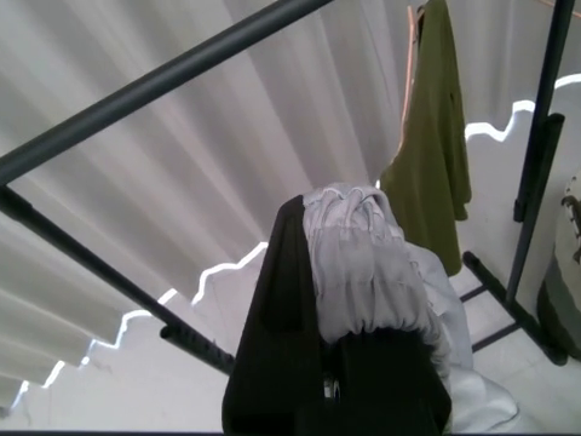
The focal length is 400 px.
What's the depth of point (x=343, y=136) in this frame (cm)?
Close to 133.6 centimetres.
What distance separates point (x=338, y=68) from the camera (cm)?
Roughly 115.4 centimetres from the viewpoint.
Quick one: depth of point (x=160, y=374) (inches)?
About 56.5 inches from the camera.
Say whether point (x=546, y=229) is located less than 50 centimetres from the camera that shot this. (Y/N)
N
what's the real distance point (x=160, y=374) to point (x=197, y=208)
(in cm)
~64.1 centimetres
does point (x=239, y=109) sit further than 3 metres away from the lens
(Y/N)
N
